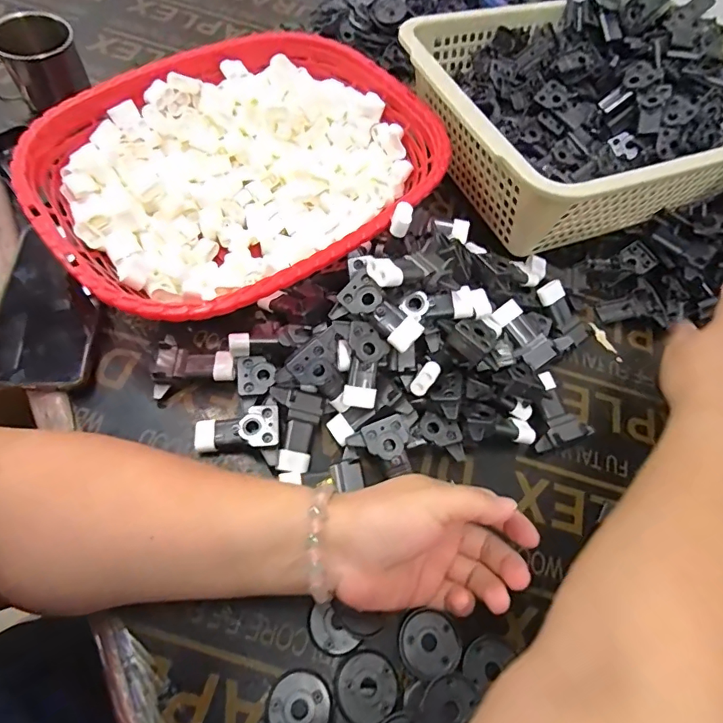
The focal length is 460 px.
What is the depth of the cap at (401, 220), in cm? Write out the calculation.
Endpoints: (408, 202), (394, 237)
Real size ~ 3.0 cm
Size in pixels = sqrt((408 - 394)**2 + (237 - 202)**2) = 38 px
Depth = focal length * real size / size in pixels = 460 * 3.0 / 38 = 36.3 cm
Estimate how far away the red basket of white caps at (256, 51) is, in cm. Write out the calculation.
Endpoints: (53, 254), (398, 82)
Real size ~ 35.9 cm
Size in pixels = sqrt((398 - 53)**2 + (254 - 82)**2) = 385 px
Depth = focal length * real size / size in pixels = 460 * 35.9 / 385 = 42.9 cm
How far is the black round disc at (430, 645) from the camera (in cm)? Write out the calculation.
Endpoints: (430, 610), (430, 680)
Real size ~ 4.9 cm
Size in pixels = 680 - 610 = 70 px
Depth = focal length * real size / size in pixels = 460 * 4.9 / 70 = 32.2 cm
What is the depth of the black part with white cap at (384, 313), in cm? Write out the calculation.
Endpoints: (348, 282), (413, 342)
Real size ~ 6.8 cm
Size in pixels = sqrt((413 - 348)**2 + (342 - 282)**2) = 88 px
Depth = focal length * real size / size in pixels = 460 * 6.8 / 88 = 35.5 cm
